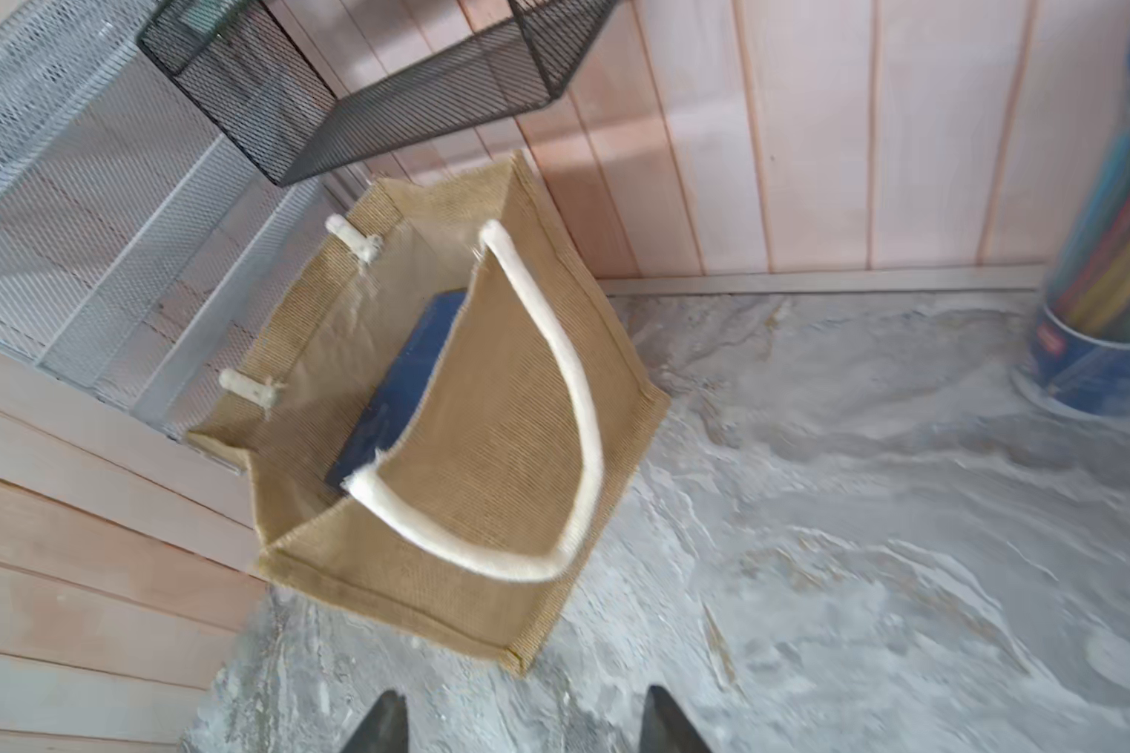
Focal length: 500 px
**Width of the bag please. In meters, please.**
About 0.307 metres across.

**Distance, the book located at [398, 389] to the bag located at [491, 457] in meters?**
Around 0.134 metres.

